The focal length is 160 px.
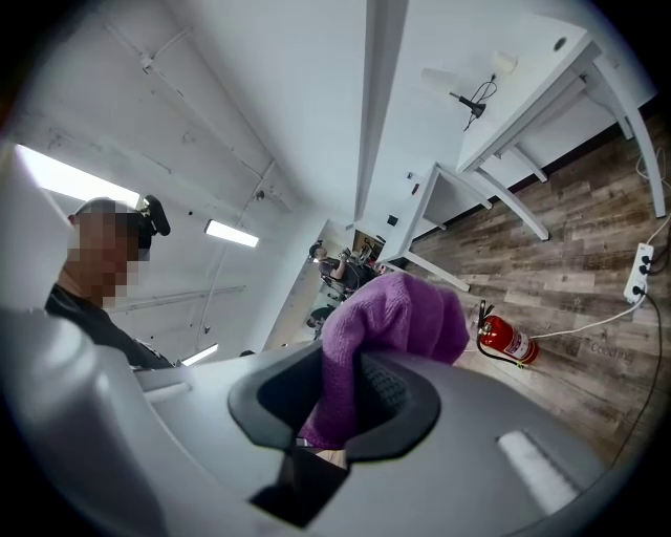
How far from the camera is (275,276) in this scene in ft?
12.549

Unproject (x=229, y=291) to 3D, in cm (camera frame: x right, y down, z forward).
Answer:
(-264.5, 64.7, 331.9)

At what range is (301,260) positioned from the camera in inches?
150.44

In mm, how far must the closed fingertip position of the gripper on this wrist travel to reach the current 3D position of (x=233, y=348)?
5320

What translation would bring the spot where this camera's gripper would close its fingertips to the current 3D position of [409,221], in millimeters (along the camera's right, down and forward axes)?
(565, -393, 1096)

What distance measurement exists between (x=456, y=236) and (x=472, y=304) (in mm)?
999

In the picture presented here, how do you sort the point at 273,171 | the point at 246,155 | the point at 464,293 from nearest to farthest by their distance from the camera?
the point at 464,293, the point at 246,155, the point at 273,171

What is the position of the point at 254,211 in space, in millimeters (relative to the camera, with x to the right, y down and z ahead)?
(-1596, -979, 2672)

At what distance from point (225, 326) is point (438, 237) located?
5.268 m

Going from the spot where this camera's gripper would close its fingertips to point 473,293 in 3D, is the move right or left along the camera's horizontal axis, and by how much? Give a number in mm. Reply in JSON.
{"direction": "right", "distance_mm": 1062}

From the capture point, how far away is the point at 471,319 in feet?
3.070

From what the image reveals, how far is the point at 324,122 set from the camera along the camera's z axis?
1131 millimetres

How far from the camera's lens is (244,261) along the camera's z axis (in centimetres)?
341.7

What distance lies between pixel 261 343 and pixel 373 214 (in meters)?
4.234

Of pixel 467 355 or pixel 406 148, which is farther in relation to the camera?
pixel 406 148

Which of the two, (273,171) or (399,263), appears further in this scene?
(399,263)

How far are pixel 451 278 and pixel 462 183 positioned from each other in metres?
0.890

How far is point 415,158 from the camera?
4.049ft

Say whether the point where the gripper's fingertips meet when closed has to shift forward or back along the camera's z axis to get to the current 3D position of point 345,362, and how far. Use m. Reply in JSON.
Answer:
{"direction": "back", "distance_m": 0.022}

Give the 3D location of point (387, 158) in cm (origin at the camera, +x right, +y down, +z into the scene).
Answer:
(48.4, -107.8, 142.6)

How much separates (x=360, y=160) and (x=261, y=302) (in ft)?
12.592

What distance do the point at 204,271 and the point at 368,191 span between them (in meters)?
3.196

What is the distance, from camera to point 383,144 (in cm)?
125.5

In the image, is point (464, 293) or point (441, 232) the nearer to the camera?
point (464, 293)

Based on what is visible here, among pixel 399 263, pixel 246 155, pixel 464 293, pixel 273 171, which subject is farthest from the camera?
pixel 399 263

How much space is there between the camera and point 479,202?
1.232m

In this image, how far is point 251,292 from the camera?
3.817m
